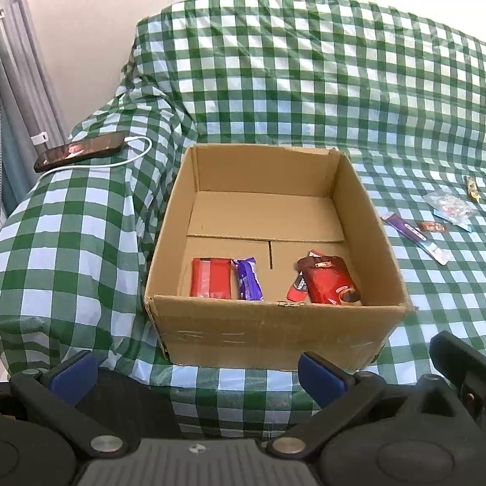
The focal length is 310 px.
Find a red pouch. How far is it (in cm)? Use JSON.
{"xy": [211, 273], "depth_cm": 44.0}
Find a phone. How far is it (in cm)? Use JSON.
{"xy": [109, 143], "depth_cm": 47.0}
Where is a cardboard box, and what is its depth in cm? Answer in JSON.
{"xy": [269, 203], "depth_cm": 55.1}
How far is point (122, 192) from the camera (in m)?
0.443
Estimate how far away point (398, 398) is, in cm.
7.6
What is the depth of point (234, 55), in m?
0.606
